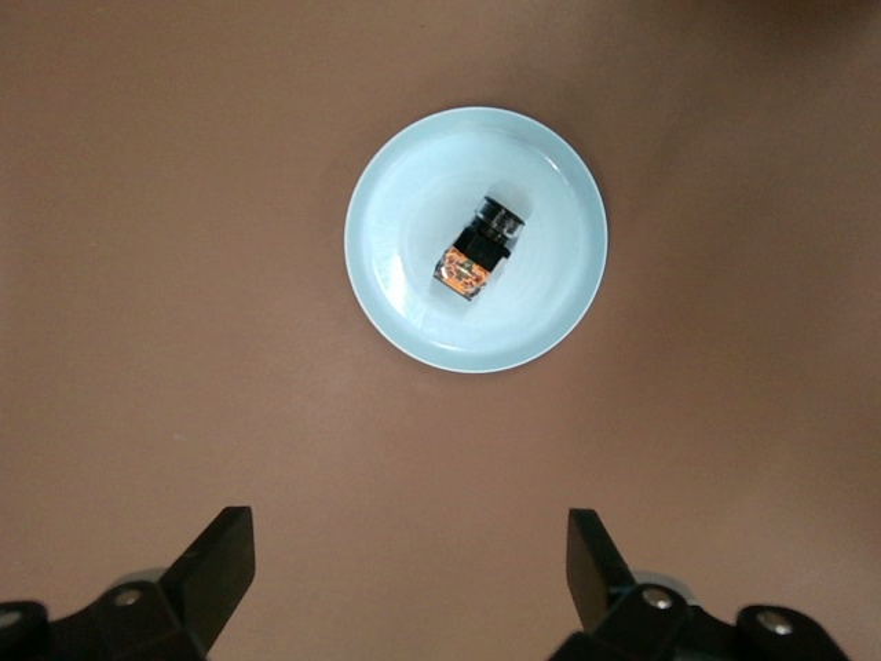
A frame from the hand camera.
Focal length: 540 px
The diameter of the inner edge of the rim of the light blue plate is 175 millimeters.
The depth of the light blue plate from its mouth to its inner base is 12 millimeters.
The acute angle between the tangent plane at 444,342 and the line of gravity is 76°.
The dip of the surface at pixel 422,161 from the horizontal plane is 10°.
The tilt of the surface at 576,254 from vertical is 74°.
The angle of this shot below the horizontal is 77°.
